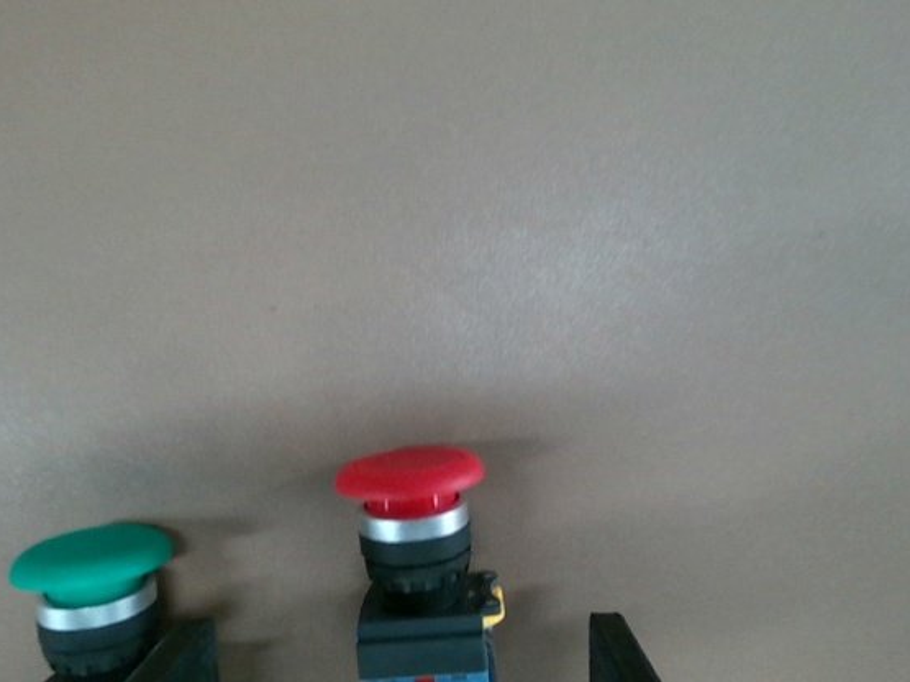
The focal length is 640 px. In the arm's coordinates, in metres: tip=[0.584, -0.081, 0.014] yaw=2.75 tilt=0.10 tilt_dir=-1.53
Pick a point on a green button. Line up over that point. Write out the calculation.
Green button: at (89, 566)
Spot straight below the gripper: (403, 625)
Error right in the picture ~ -0.083 m
Error up in the picture ~ 0.017 m
Picture right, in the arm's axes = (cos(yaw), sin(yaw)) = (cos(2.75), sin(2.75)) = (-0.924, 0.382)
Picture up, in the arm's axes = (-sin(yaw), cos(yaw)) = (-0.382, -0.924)
Move = error right * picture right + error up * picture up = -0.083 * (-0.924, 0.382) + 0.017 * (-0.382, -0.924) = (0.070, -0.047) m
Goal = tip + move = (0.584, -0.081) + (0.070, -0.047) = (0.654, -0.128) m
Length of the move = sqrt(0.070**2 + (-0.047)**2) = 0.084 m
Lined up before the move (within 0.02 m)? 0.084 >= 0.02, so no
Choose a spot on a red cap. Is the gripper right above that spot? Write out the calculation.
Red cap: at (414, 482)
Spot straight below the gripper: (403, 625)
Error right in the picture ~ 0.004 m
Error up in the picture ~ 0.038 m
Picture right, in the arm's axes = (cos(yaw), sin(yaw)) = (cos(2.75), sin(2.75)) = (-0.924, 0.382)
Picture up, in the arm's axes = (-sin(yaw), cos(yaw)) = (-0.382, -0.924)
Move = error right * picture right + error up * picture up = 0.004 * (-0.924, 0.382) + 0.038 * (-0.382, -0.924) = (-0.018, -0.034) m
Goal = tip + move = (0.584, -0.081) + (-0.018, -0.034) = (0.566, -0.115) m
Length of the move = sqrt((-0.018)**2 + (-0.034)**2) = 0.038 m
Lined up (within 0.02 m)? 0.038 >= 0.02, so no
